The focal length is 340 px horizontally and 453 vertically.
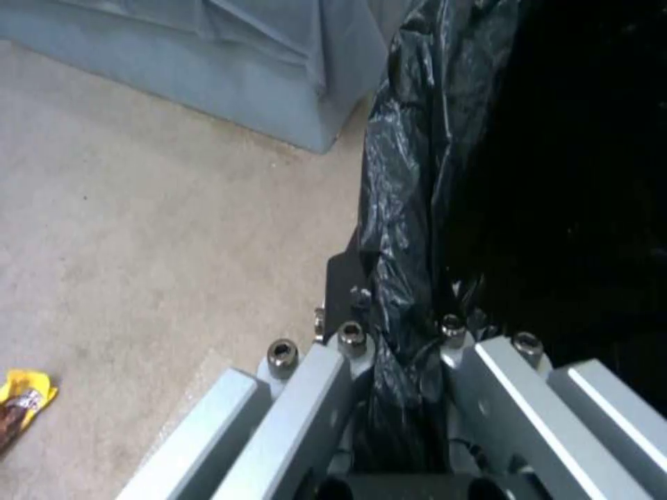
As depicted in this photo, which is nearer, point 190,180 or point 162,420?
point 162,420

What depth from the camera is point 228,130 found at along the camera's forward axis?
0.81 meters

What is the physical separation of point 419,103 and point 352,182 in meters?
0.56

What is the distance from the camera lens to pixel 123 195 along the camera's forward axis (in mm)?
746

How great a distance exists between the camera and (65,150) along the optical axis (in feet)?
2.77

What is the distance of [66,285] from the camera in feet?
2.11

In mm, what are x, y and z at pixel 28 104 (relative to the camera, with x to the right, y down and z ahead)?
(-870, -323, 964)

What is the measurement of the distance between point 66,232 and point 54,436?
1.134 ft

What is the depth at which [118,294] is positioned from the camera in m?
0.62

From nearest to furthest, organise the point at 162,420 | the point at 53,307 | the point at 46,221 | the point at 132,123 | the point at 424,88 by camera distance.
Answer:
the point at 424,88 → the point at 162,420 → the point at 53,307 → the point at 46,221 → the point at 132,123

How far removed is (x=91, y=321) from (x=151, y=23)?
1.577 feet

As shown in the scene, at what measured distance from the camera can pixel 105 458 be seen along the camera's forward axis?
48.6 cm

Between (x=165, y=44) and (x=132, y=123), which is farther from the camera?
(x=132, y=123)

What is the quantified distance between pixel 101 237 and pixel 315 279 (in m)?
0.46

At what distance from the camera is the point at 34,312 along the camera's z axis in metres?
0.62

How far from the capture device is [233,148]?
0.77m

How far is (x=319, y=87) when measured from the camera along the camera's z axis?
23.28 inches

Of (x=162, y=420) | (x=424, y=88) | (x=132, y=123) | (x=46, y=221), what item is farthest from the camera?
(x=132, y=123)

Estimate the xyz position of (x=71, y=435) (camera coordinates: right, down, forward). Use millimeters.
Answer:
(-393, 204, 507)

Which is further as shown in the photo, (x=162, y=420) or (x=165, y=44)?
(x=165, y=44)

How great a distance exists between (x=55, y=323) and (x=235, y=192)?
1.207ft

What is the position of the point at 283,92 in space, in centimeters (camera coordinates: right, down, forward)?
(-9.8, -23.7, 66.2)

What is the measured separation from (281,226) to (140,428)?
335 millimetres
